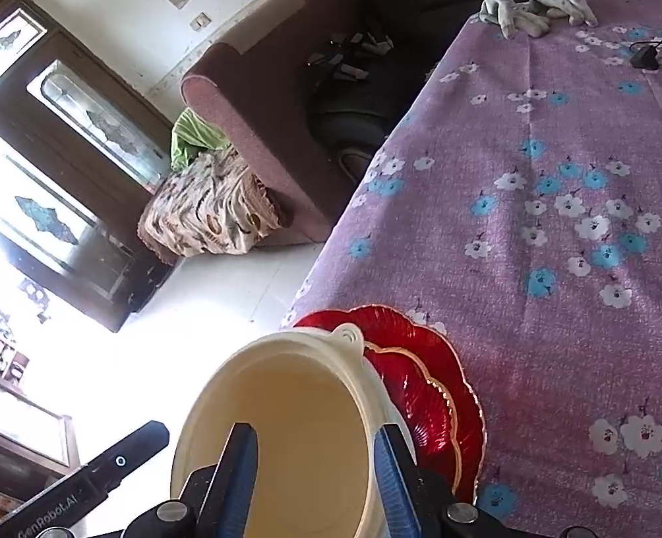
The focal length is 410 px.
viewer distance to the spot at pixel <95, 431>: 209 centimeters
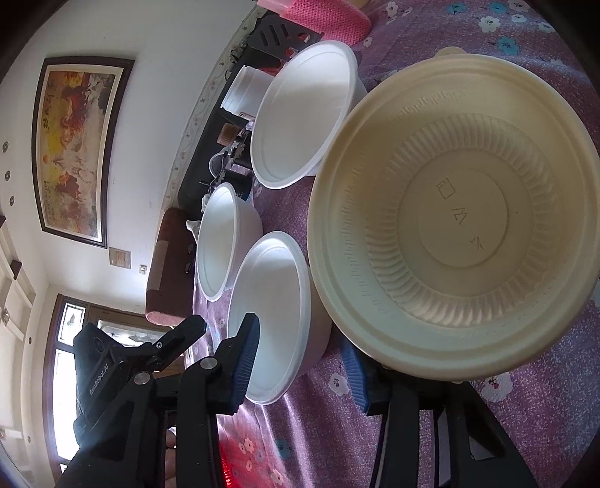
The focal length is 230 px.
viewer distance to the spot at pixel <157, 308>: 125 centimeters
